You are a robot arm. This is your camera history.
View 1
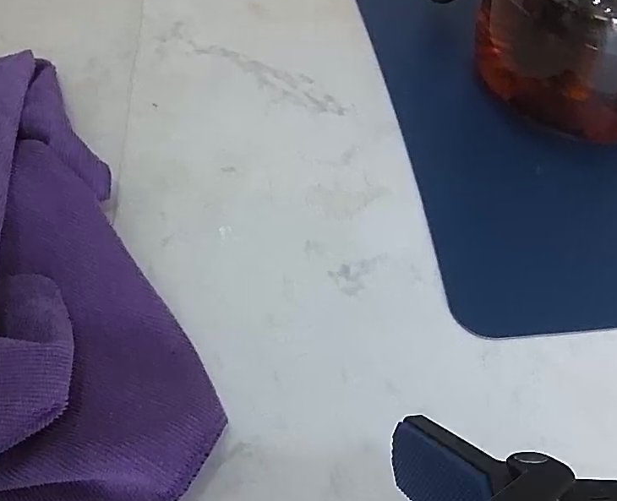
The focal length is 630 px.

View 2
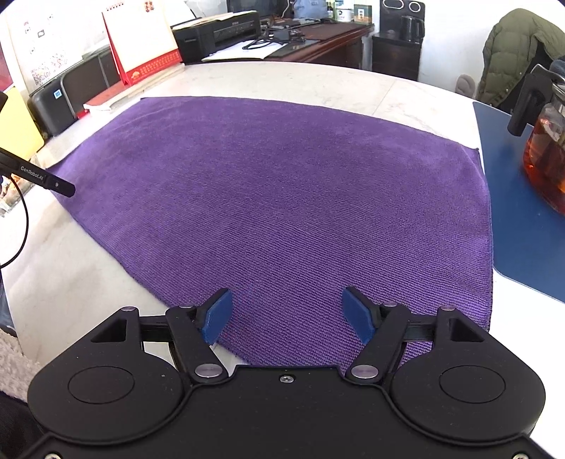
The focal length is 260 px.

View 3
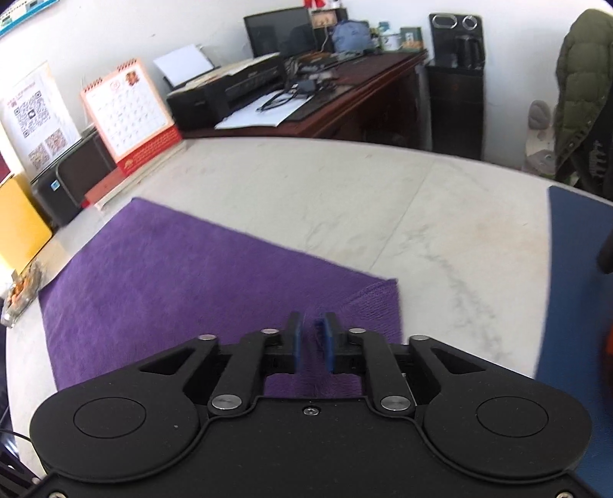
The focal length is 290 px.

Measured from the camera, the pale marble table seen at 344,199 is 13 inches away.
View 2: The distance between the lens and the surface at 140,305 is 7 inches.
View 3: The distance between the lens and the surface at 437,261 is 9 inches.
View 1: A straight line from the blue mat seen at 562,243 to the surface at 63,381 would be 10 inches long.
